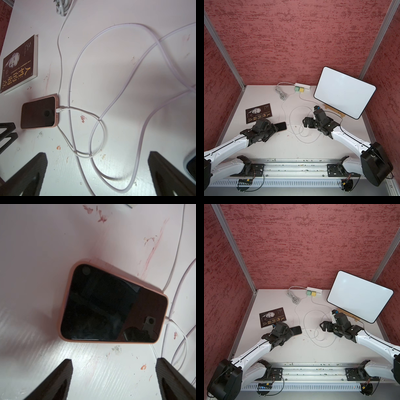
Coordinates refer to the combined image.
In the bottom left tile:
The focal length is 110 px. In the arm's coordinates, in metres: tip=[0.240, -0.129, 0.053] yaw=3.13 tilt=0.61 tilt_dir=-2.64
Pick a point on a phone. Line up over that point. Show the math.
Phone: at (111, 306)
Where the gripper would land: (97, 342)
Error right in the picture ≈ 0.019 m
Error up in the picture ≈ 0.038 m
Picture right, in the arm's axes = (cos(yaw), sin(yaw)) = (cos(3.13), sin(3.13)) = (-1.000, 0.012)
Picture up, in the arm's axes = (-sin(yaw), cos(yaw)) = (-0.012, -1.000)
Move = error right · picture right + error up · picture up = 0.019 · (-1.000, 0.012) + 0.038 · (-0.012, -1.000) = (-0.019, -0.038) m
Target = tip + move = (0.240, -0.129) + (-0.019, -0.038) = (0.221, -0.167) m
Length of the move = √((-0.019)² + (-0.038)²) = 0.042 m
Already lined up (within 0.02 m)? 0.042 ≥ 0.02, so no
